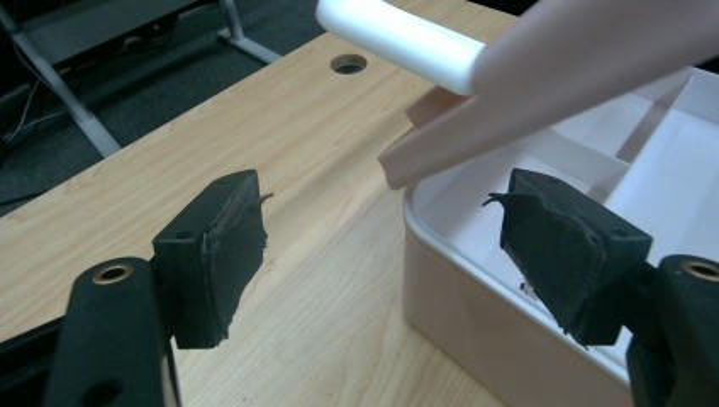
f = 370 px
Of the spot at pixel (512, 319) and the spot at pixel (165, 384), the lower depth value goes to the spot at pixel (165, 384).
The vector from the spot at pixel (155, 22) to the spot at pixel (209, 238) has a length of 218.2 cm.
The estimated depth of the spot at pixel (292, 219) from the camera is 34.0 cm.
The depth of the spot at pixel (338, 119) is 42.5 cm.
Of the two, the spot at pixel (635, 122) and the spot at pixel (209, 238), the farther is the spot at pixel (635, 122).
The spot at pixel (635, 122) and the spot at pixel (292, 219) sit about 27.4 cm from each other.
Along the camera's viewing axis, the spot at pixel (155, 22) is 180.3 cm out.
